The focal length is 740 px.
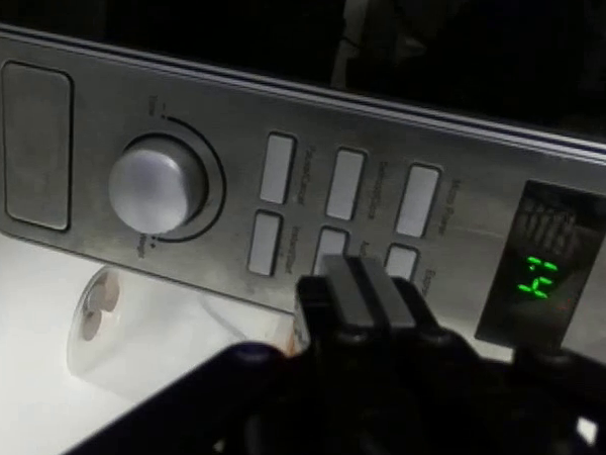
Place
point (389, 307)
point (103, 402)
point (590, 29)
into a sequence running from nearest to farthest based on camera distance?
point (389, 307), point (590, 29), point (103, 402)

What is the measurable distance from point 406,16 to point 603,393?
11.9 centimetres

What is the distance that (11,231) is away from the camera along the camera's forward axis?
271 millimetres

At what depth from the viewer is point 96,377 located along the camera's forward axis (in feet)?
1.52

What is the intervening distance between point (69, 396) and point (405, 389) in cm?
36.2

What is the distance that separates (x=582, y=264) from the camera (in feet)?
0.71

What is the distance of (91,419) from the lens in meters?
0.47

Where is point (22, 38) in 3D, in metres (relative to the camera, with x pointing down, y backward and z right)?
(-0.063, -0.238, -0.093)

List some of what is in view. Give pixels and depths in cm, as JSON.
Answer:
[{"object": "round knob", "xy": [158, 183], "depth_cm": 23.4}, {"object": "lit green display", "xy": [537, 275], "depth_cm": 22.2}]

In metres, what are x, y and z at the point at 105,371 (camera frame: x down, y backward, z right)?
(0.095, -0.475, -0.130)

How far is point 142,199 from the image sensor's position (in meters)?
0.24

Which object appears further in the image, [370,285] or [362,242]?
[362,242]

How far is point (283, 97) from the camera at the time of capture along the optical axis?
0.730 ft

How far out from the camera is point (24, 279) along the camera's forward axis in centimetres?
34.3

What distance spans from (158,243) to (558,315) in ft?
0.42

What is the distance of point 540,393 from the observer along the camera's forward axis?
0.376 feet

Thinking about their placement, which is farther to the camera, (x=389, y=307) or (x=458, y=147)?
(x=458, y=147)

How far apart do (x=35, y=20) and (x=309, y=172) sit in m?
0.10
